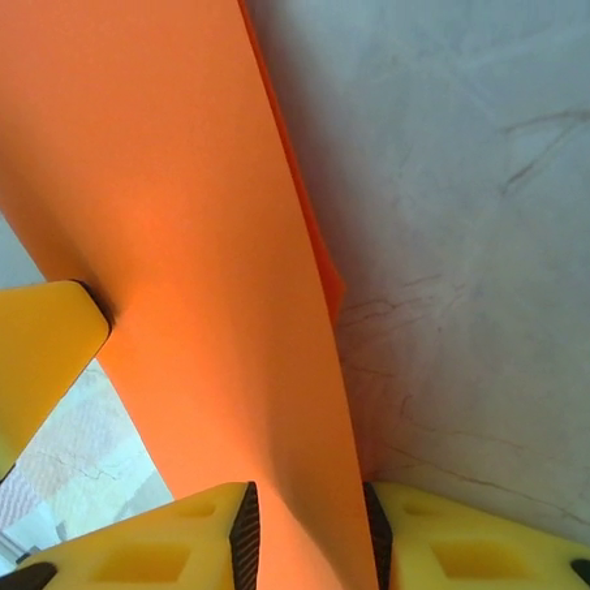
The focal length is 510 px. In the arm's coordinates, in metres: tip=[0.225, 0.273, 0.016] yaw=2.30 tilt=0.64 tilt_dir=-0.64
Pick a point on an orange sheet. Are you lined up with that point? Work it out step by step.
Orange sheet: at (112, 120)
Going straight down, the gripper lands at: (319, 495)
Offset right in the image ≈ -0.044 m
Offset up in the image ≈ 0.062 m
Image right, in the arm's axes = (cos(yaw), sin(yaw)) = (cos(2.30), sin(2.30)) = (-0.666, 0.746)
Image up, in the arm's axes = (-sin(yaw), cos(yaw)) = (-0.746, -0.666)
Move = offset right * image right + offset up * image up = -0.044 * (-0.666, 0.746) + 0.062 * (-0.746, -0.666) = (-0.017, -0.074) m
Target = tip + move = (0.225, 0.273) + (-0.017, -0.074) = (0.208, 0.199) m
Length of the move = sqrt((-0.017)^2 + (-0.074)^2) = 0.076 m
Lined up (within 0.02 m)? 0.076 >= 0.02, so no
